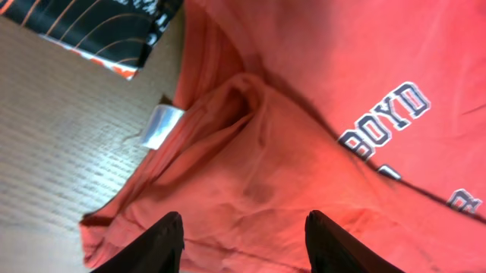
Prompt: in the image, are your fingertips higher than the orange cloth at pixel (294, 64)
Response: no

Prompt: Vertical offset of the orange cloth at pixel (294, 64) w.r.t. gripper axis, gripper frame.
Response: up by 40 mm

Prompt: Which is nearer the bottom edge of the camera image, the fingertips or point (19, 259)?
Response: point (19, 259)

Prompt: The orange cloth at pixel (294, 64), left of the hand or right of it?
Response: right

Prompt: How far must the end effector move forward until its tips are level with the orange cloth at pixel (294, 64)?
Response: 120 mm

